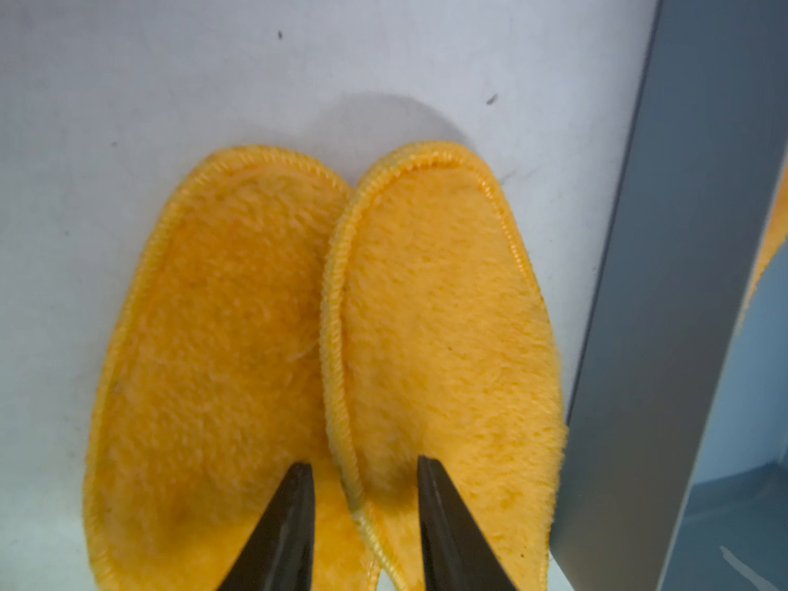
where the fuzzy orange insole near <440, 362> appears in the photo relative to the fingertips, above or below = above
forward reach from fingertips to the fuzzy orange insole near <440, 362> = 1.8cm
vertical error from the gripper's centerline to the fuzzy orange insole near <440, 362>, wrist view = 2.0cm up
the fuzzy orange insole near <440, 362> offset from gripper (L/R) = 2.5cm to the right
